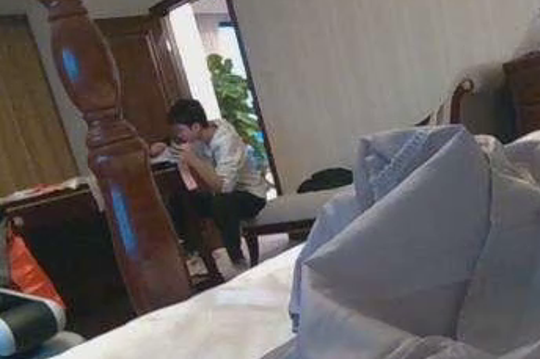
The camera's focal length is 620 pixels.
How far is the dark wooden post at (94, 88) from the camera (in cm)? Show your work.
Real size ~ 7.1 cm
Opposite edges: (71, 96), (119, 80)
Size in pixels = sqrt((119 - 71)**2 + (96 - 80)**2) = 51 px
Distance from the camera = focal length * real size / size in pixels = 620 * 7.1 / 51 = 86.3 cm
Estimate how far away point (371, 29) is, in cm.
394.7
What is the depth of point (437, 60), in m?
3.747
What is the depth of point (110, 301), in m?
3.503
